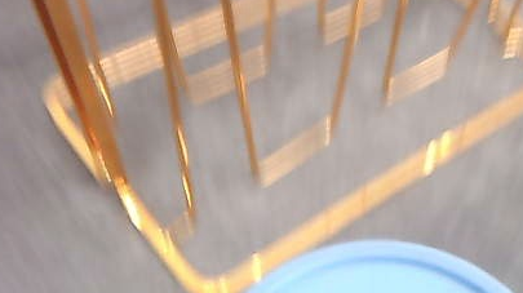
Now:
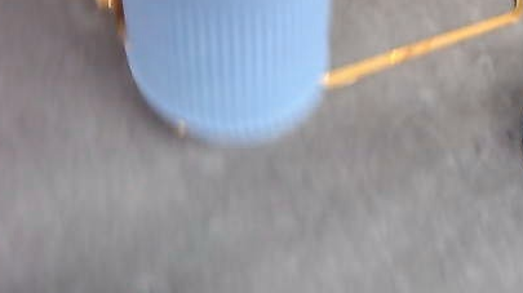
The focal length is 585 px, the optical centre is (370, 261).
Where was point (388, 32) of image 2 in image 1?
[415, 130]
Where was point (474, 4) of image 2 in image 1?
[502, 79]
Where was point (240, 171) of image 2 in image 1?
out of view
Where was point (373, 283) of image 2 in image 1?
out of view
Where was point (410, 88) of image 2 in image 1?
[455, 182]
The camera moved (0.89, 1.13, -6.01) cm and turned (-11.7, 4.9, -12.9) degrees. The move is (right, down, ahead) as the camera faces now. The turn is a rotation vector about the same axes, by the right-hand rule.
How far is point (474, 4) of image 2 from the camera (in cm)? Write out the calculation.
In image 1: (502, 79)
Lens distortion: small
Corrected for the turn = (502, 79) rotated by (11.7, -4.9, 12.9) degrees = (513, -25)
Shift in x = 513 - 474 = 39 px
Pixels from centre = 513 - 370 = 143 px
Depth = (focal length * move right - pixels from centre * move ahead) / shift = (585 * 0.89 - 143 * (-6.01)) / 39 = (520.65 - (-859.43)) / 39 = 1380.08 / 39 = 35.4 cm
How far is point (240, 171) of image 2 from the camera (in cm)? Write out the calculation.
In image 1: out of view, so can't triangulate
Depth ≈ 28.9 cm
